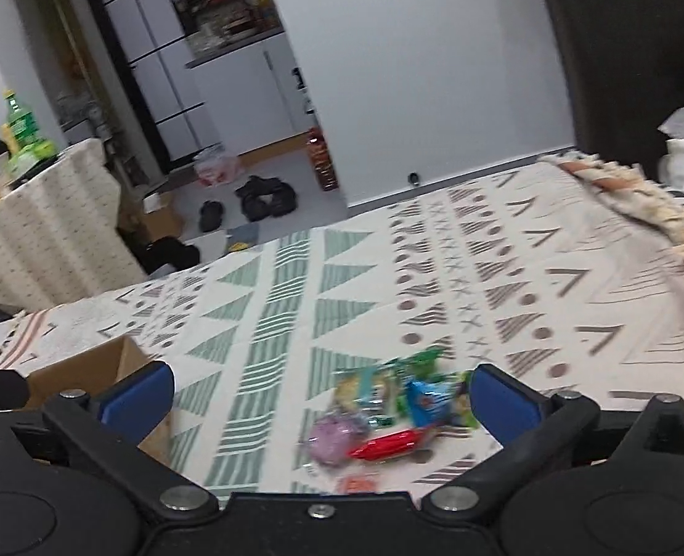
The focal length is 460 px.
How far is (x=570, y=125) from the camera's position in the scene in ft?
4.992

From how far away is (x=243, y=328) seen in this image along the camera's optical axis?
570 millimetres

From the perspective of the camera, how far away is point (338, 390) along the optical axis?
406mm

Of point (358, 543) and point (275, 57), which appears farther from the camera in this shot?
point (275, 57)

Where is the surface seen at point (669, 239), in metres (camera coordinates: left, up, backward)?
(-0.314, 0.032, -0.357)

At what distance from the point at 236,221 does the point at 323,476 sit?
1.916 meters

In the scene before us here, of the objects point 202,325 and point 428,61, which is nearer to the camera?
point 202,325

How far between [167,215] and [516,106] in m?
1.672

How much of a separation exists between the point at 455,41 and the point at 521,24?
253 mm

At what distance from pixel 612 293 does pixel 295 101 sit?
2.582 m

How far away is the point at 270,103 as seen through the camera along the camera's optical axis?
8.758ft

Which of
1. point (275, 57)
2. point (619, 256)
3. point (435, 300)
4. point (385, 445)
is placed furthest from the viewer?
point (275, 57)

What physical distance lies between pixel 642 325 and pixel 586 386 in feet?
0.268

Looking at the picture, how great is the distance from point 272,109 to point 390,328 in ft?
8.253

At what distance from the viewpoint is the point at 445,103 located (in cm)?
150.7

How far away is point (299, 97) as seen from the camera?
264.7 cm

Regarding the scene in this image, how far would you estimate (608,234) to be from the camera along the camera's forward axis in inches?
16.88

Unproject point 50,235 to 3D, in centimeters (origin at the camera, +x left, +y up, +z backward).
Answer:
(67.9, 9.3, -91.7)

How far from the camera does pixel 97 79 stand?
291.1 centimetres

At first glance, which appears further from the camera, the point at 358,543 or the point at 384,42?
the point at 384,42

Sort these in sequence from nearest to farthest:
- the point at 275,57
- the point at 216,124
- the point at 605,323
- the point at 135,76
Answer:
the point at 605,323 → the point at 275,57 → the point at 216,124 → the point at 135,76

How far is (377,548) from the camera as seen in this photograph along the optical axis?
0.164 ft

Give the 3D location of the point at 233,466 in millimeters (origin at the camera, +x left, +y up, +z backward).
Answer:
(95, -170, -379)
